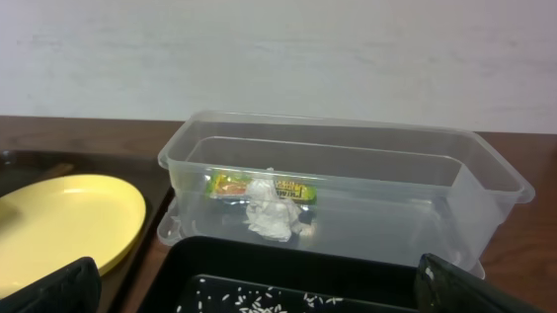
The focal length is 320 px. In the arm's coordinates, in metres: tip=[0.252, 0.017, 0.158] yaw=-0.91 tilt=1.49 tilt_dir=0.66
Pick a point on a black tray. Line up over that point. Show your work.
Black tray: at (255, 268)
Going straight down, the gripper lands: below the picture
Gap right in the picture: about 0.002 m
Gap up in the picture: about 0.139 m
Picture right, in the arm's axes = (cos(yaw), sin(yaw)) = (cos(-0.91), sin(-0.91)) = (0.614, -0.790)
Picture up, in the arm's axes = (-sin(yaw), cos(yaw)) = (0.790, 0.614)
Move = gap right * picture right + gap up * picture up = 0.002 * (0.614, -0.790) + 0.139 * (0.790, 0.614) = (0.111, 0.084) m
New position = tip + move = (0.252, 0.017) + (0.111, 0.084) = (0.363, 0.101) m
Distance to move = sqrt(0.111^2 + 0.084^2) = 0.139 m
Lined up before moving (within 0.02 m)? 0.139 >= 0.02, so no
